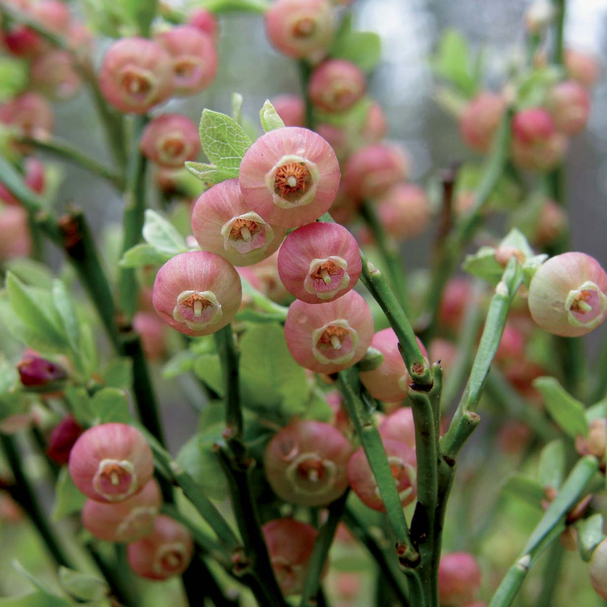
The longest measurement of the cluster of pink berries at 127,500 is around 1.2 cm.
